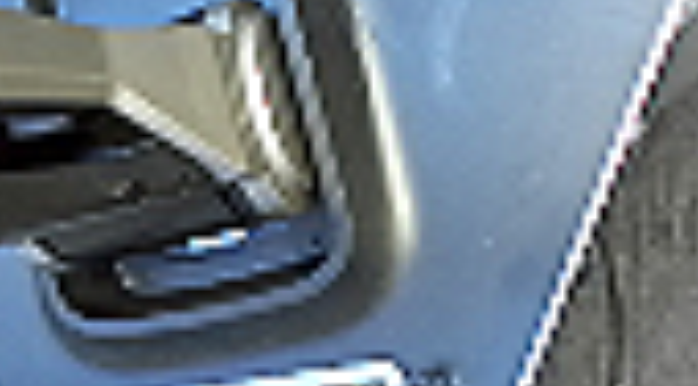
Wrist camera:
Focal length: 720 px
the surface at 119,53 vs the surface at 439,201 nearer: surface at 119,53
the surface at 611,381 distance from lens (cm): 73
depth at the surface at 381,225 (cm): 44
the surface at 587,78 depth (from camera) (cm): 41
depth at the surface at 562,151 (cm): 41
